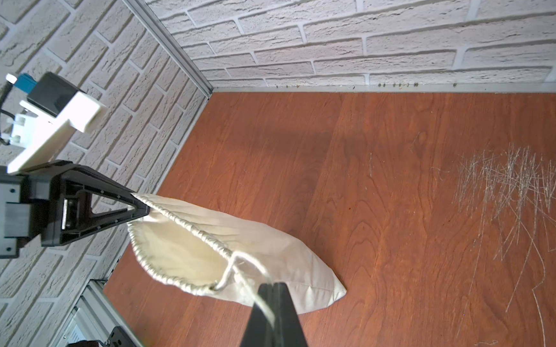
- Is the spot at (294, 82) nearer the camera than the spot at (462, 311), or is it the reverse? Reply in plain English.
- Closer: the spot at (462, 311)
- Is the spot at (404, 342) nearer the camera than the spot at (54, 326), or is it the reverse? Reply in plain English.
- Closer: the spot at (404, 342)
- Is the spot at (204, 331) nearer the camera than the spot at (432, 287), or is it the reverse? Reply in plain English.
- Closer: the spot at (432, 287)
